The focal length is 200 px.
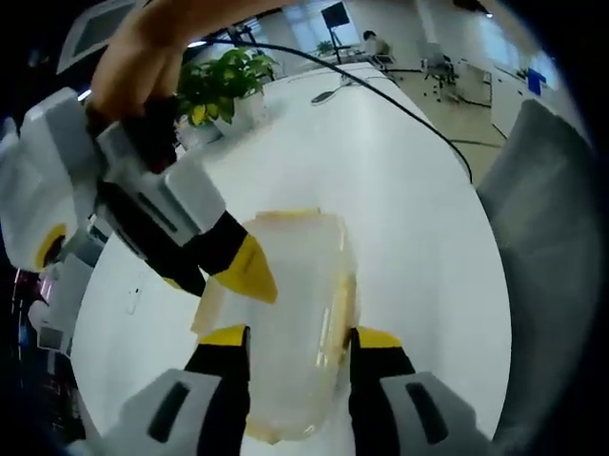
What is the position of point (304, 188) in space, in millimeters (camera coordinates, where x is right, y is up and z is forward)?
(5, 71, 301)

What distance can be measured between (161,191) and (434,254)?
227 millimetres

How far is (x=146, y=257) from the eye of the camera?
0.102 meters

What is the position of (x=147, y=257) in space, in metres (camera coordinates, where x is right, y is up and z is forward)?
(-0.101, -0.015, 0.102)

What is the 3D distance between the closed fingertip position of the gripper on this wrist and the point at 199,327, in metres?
0.079

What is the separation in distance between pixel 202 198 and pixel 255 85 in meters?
0.637

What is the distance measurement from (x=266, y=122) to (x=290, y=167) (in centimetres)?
35.8

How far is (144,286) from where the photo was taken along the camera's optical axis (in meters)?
0.297

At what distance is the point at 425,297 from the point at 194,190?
19.6 centimetres

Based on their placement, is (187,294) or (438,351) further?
(187,294)

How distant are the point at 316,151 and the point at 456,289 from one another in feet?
1.065

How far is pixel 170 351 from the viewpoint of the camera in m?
0.199

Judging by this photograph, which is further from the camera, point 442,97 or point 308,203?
point 442,97

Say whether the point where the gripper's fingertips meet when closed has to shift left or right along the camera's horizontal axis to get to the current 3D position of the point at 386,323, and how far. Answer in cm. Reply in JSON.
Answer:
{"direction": "right", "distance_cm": 7.9}

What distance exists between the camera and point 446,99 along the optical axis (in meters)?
1.859

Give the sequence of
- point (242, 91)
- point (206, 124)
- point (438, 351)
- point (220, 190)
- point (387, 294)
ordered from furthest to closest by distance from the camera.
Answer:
point (206, 124), point (242, 91), point (220, 190), point (387, 294), point (438, 351)

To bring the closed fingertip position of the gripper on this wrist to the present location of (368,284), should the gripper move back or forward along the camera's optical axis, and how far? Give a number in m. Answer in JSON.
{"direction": "forward", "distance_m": 0.060}

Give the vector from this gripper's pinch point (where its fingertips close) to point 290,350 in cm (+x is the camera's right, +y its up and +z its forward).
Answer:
(-0.8, -5.7, 4.2)

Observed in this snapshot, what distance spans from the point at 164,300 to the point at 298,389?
0.823ft

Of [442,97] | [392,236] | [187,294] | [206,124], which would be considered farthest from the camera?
[442,97]

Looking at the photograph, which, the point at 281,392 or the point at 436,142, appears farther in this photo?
the point at 436,142

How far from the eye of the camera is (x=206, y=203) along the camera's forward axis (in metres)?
0.077

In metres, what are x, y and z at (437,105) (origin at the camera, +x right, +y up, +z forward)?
(1.794, 1.718, 1.780)

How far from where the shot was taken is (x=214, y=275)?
0.313ft

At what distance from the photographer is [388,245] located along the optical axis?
202mm

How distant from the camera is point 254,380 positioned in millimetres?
155

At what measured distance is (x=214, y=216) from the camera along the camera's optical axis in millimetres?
81
